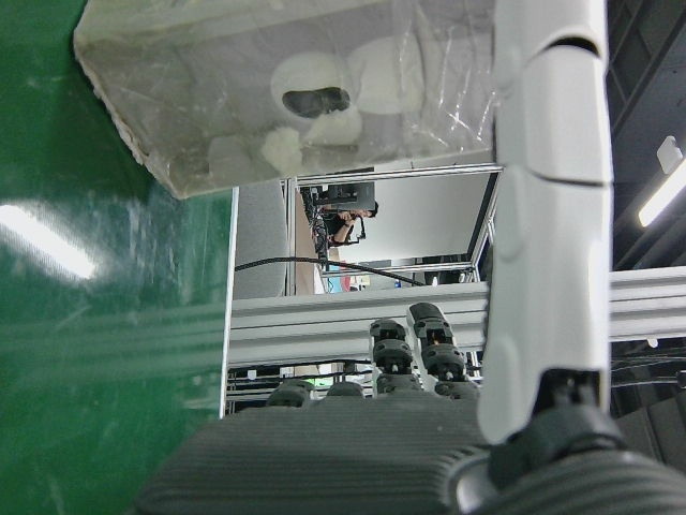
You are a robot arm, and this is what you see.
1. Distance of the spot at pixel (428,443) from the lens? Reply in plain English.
The estimated depth of the spot at pixel (428,443) from the camera is 3.3 in.
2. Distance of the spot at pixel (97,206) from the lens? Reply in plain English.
The estimated depth of the spot at pixel (97,206) from the camera is 7.0 in.
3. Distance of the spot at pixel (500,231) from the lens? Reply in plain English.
The estimated depth of the spot at pixel (500,231) from the camera is 3.0 in.
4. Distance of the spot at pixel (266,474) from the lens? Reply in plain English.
The estimated depth of the spot at pixel (266,474) from the camera is 3.1 in.
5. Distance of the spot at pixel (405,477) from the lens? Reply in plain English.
The estimated depth of the spot at pixel (405,477) from the camera is 3.0 in.
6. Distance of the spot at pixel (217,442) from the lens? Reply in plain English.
The estimated depth of the spot at pixel (217,442) from the camera is 3.4 in.
